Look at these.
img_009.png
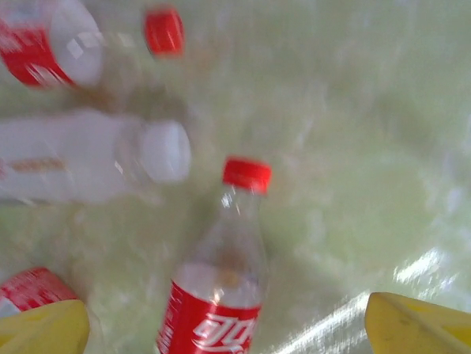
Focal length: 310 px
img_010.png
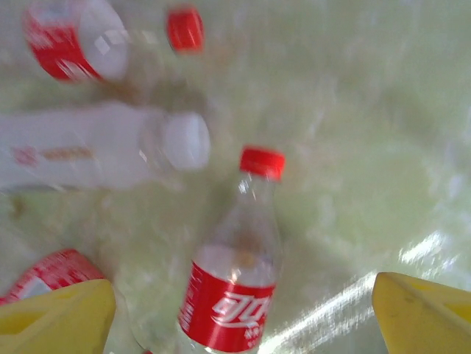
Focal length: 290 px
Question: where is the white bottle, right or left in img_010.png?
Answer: Left

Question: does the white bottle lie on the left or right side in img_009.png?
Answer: Left

